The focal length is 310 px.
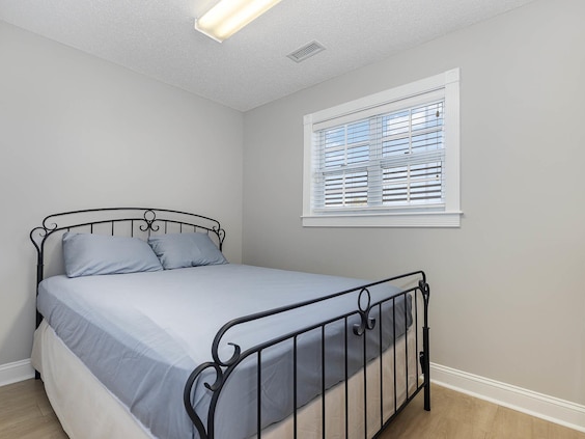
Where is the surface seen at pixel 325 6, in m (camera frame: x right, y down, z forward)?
(0.21, -1.35, 1.99)

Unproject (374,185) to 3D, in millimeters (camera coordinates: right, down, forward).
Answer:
(696, -289, 2644)

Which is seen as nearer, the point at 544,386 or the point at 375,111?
the point at 544,386

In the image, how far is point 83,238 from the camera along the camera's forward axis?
2285 mm

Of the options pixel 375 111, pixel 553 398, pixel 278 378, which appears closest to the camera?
pixel 278 378

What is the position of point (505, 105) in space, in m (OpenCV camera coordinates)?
(1.35, -0.72, 1.99)

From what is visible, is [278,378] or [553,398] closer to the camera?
[278,378]

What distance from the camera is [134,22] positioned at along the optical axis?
2.15m

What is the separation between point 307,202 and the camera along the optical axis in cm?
307

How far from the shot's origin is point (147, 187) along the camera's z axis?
2921mm

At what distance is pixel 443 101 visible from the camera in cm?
226

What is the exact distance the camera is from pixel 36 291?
7.47 feet

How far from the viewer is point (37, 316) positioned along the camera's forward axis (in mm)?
2246

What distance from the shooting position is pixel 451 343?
2.17 metres

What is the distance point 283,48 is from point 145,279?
1995 millimetres

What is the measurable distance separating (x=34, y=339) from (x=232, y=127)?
8.78ft

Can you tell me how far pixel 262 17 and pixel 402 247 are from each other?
1917mm

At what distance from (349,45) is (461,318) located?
7.03ft

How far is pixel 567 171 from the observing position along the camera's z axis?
178 centimetres

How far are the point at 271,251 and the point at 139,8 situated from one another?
2.32 m

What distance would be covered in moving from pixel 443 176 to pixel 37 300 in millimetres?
3019

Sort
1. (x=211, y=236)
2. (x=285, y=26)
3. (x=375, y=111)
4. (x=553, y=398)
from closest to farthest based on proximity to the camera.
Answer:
(x=553, y=398) → (x=285, y=26) → (x=375, y=111) → (x=211, y=236)
